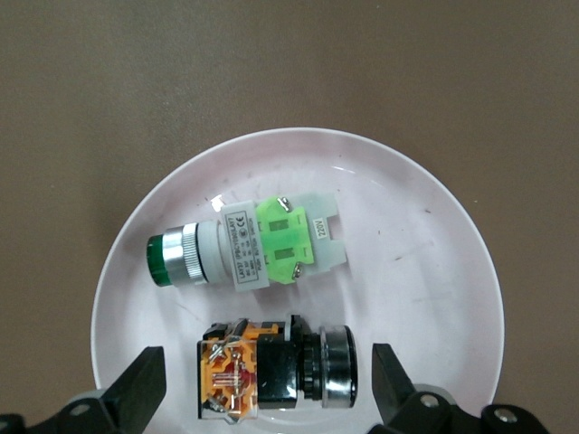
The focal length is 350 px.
how far to the plate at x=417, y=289 from the fingertips
Tell me briefly.

About 7.9 cm straight-line.

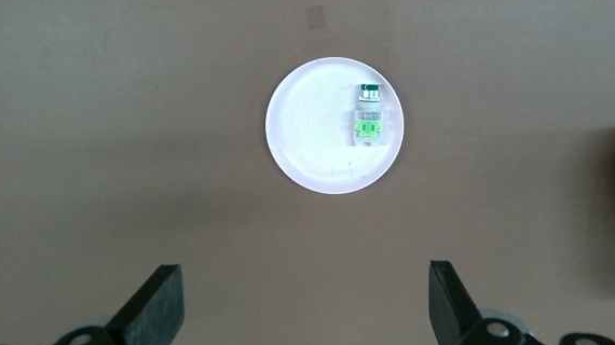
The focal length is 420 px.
how far to the small white-and-green component from the fingertips
Tell me briefly.

About 38.9 cm straight-line.

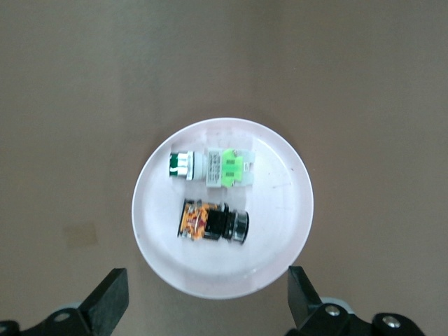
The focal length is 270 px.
how far to the plate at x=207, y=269 from the fingertips
Tell me briefly.

About 13.2 cm straight-line.

